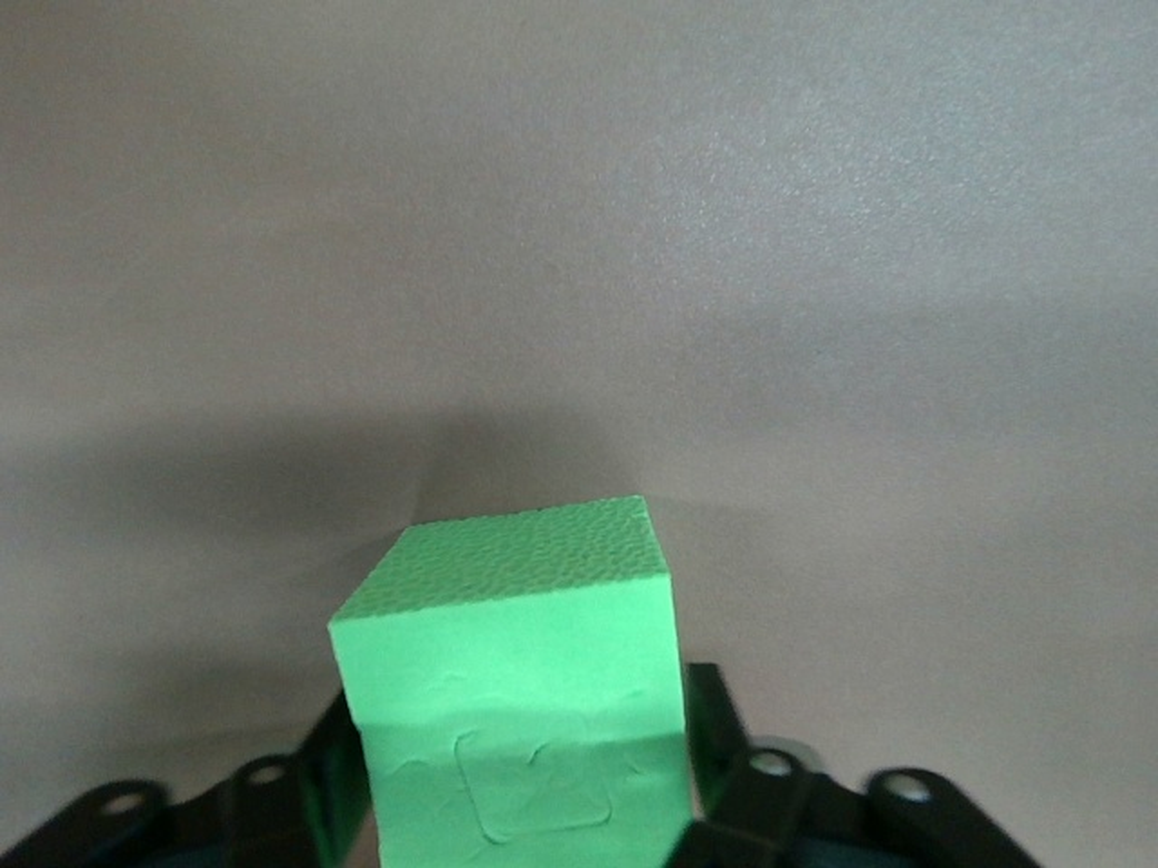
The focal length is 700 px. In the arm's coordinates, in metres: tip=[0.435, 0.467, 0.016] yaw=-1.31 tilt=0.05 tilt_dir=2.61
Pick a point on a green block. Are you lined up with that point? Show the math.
Green block: pixel (509, 651)
Where the gripper would land: (537, 691)
Offset right in the image ≈ -0.001 m
Offset up in the image ≈ 0.029 m
Image right, in the arm's axes = (cos(yaw), sin(yaw)) = (cos(-1.31), sin(-1.31)) = (0.258, -0.966)
Image up, in the arm's axes = (-sin(yaw), cos(yaw)) = (0.966, 0.258)
Move = offset right × image right + offset up × image up = -0.001 × (0.258, -0.966) + 0.029 × (0.966, 0.258) = (0.028, 0.008) m
Goal = tip + move = (0.435, 0.467) + (0.028, 0.008) = (0.463, 0.475) m
Length of the move = √(0.028² + 0.008²) = 0.029 m
Lined up (within 0.02 m)? 0.029 ≥ 0.02, so no
